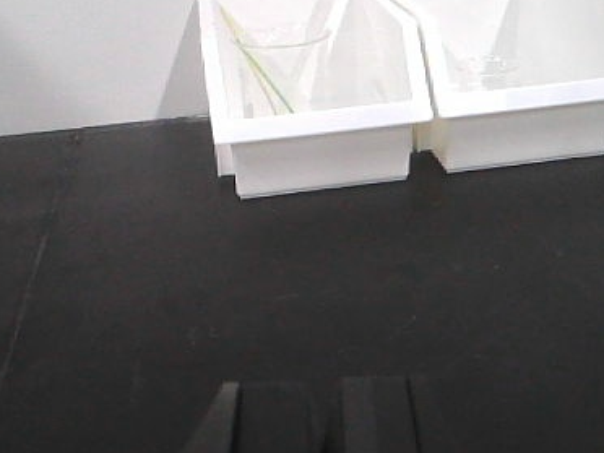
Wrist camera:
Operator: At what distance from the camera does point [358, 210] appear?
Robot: 0.571 m
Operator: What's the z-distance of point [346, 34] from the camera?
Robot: 0.743 m
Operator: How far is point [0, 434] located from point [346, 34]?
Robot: 0.489 m
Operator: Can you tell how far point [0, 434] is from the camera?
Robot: 0.384 m
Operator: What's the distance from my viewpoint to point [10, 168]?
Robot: 0.695 m
